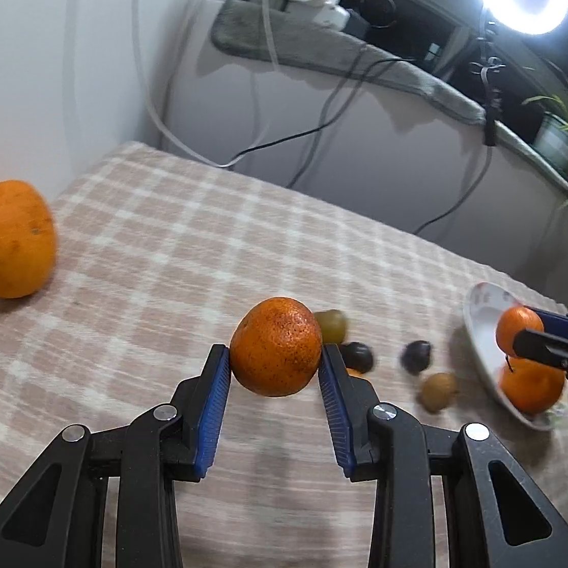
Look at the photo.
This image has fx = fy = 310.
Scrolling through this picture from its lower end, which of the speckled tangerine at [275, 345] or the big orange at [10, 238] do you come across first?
the speckled tangerine
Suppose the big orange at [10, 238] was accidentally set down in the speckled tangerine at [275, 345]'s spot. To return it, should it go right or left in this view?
left
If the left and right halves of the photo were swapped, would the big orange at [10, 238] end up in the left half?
no
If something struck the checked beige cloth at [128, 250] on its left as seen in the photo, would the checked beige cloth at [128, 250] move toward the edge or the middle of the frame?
the middle
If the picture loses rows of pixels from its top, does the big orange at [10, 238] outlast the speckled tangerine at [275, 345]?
no
